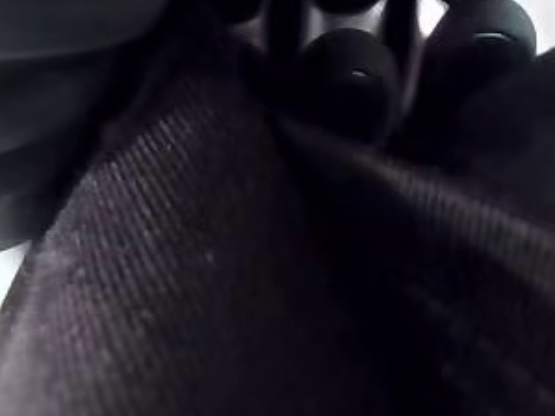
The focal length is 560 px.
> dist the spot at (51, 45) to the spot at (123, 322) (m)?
Approx. 0.029 metres
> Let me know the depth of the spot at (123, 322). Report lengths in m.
Approx. 0.052 metres
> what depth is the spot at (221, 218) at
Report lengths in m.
Approx. 0.057 metres
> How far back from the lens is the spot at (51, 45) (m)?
Approx. 0.057 metres
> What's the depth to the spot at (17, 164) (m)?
Approx. 0.067 metres
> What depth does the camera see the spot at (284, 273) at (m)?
Approx. 0.055 metres
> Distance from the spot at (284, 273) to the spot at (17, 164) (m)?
Approx. 0.035 metres
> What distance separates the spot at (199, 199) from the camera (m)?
Approx. 0.057 metres
